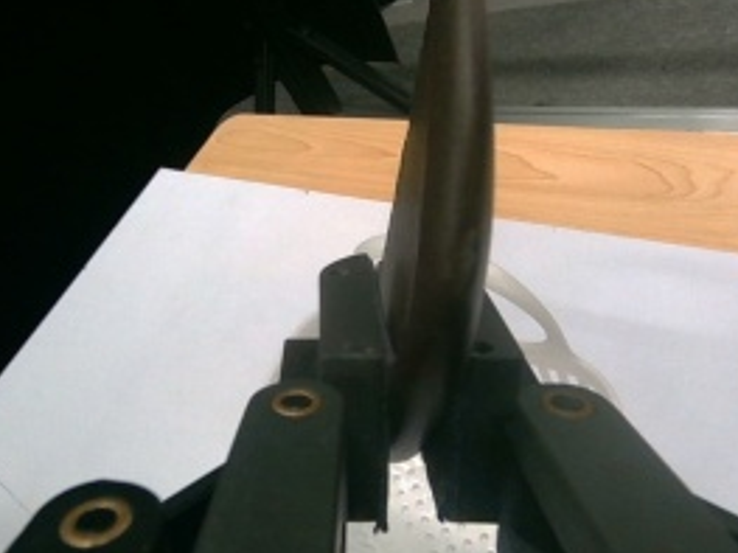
Along the viewing direction, how far away is point (77, 251) (cm)? Leave out the unit.
113.0

Tell me how far it is between point (77, 251) and point (613, 335). Report lengths in cm. Leave out the unit.
106.7

How far is point (627, 68) from where the picture was taken (cm)? Leave out the unit.
130.7

Let me check the distance from point (77, 35) to point (627, 68). Report lengths in cm. Leave out the unit.
109.9

Tell me which of point (136, 335) and point (613, 335) is more distant from the lens.
point (136, 335)

Any idea how far point (663, 88) is from point (63, 254) (cm)? Leave out the unit.
120.8

What distance is point (663, 88) from the camera at (cm)? Leave out the unit.
123.7

Does point (63, 254) fall at a range of less than 210cm from the camera? Return a boolean.
true

